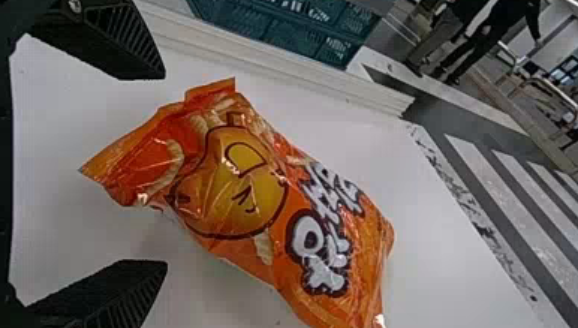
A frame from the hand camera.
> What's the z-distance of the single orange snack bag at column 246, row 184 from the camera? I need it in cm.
The camera depth at the single orange snack bag at column 246, row 184 is 20 cm.
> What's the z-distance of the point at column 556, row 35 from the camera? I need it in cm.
The camera depth at the point at column 556, row 35 is 818 cm.
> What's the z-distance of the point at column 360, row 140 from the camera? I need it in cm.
The camera depth at the point at column 360, row 140 is 49 cm.
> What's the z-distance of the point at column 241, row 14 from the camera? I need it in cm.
The camera depth at the point at column 241, row 14 is 45 cm.
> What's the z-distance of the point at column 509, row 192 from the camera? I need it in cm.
The camera depth at the point at column 509, row 192 is 305 cm.
